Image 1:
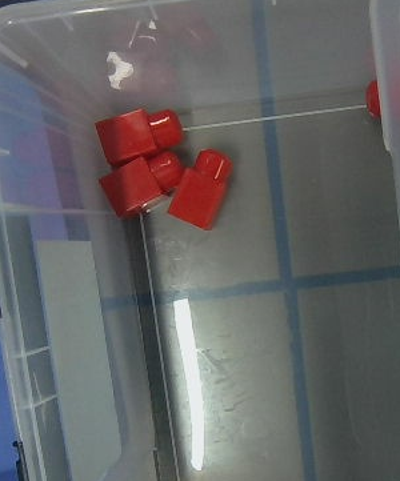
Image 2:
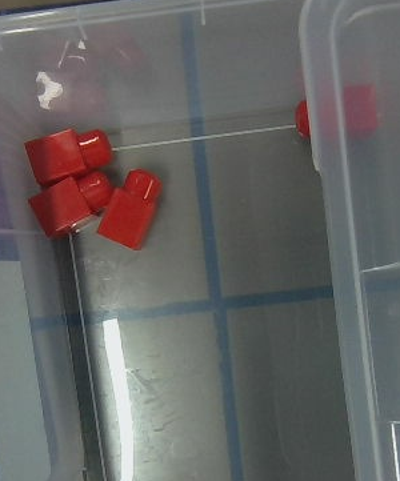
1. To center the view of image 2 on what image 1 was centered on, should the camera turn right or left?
Left
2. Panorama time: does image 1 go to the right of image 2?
No
